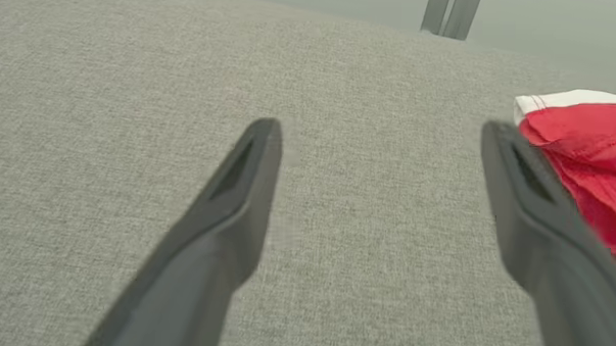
Question: Of the two, pixel x=479, y=82 and pixel x=480, y=217, which is closest to the camera?
Answer: Pixel x=480, y=217.

Question: Of the two, pixel x=72, y=334 and pixel x=129, y=191, which is closest to the camera?
Answer: Pixel x=72, y=334.

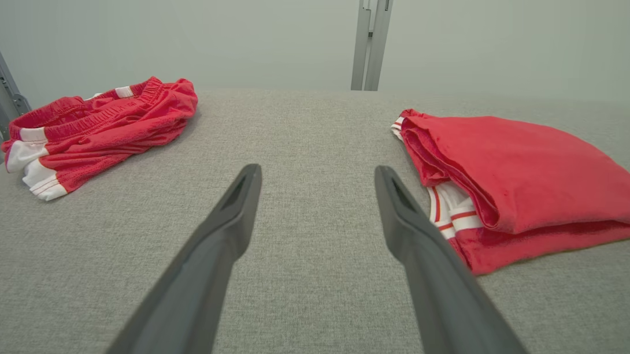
Question: Of the two, pixel x=522, y=222 and pixel x=495, y=34, which is closest to the camera?
Answer: Pixel x=522, y=222.

Question: Of the two, pixel x=419, y=102 and pixel x=518, y=166, which is closest to the camera?
Answer: Pixel x=518, y=166.

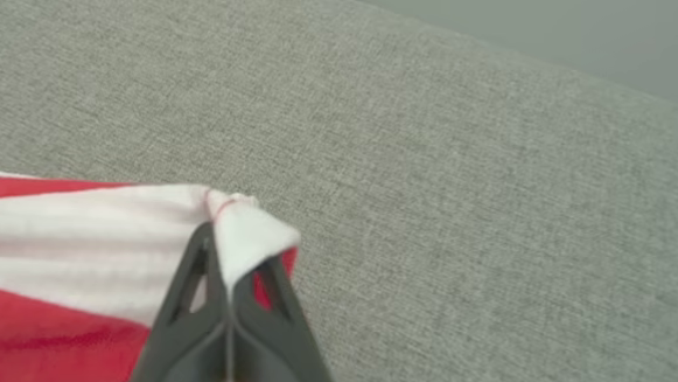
Question: Of the two, pixel x=74, y=324 and pixel x=498, y=194, which is closest to the camera?
Answer: Pixel x=74, y=324.

Question: Of the two, pixel x=295, y=70 and pixel x=391, y=339, which is closest to the camera?
Answer: Pixel x=391, y=339.

